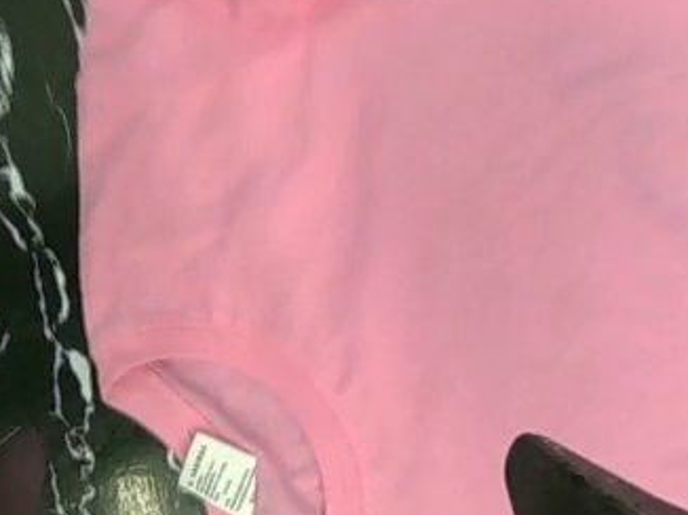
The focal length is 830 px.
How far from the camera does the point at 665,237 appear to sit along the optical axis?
1.349 feet

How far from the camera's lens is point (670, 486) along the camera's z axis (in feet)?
1.308

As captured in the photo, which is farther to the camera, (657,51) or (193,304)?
(657,51)

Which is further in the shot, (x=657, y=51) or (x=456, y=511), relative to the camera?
(x=657, y=51)

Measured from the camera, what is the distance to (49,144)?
404 mm

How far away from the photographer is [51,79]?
40.8cm

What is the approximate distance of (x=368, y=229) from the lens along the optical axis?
1.327 ft

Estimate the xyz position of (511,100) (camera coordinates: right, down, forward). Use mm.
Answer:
(80, -75, 415)

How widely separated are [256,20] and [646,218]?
21.2 centimetres

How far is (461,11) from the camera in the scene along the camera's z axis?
1.374 ft

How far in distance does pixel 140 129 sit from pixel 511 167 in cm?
18.1

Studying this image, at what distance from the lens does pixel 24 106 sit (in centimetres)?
40.5

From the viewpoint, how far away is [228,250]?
400mm

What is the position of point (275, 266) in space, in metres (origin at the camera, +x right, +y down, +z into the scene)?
(-0.034, 0.005, 0.400)

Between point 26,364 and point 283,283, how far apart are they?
0.133 meters

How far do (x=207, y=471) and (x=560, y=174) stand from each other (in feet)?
0.733

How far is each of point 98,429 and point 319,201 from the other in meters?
0.155

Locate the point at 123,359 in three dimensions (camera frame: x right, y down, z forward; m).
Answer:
(-0.108, 0.050, 0.392)

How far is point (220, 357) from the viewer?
395 mm

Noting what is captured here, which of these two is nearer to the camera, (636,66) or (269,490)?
(269,490)

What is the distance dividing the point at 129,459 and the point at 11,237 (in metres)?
0.124
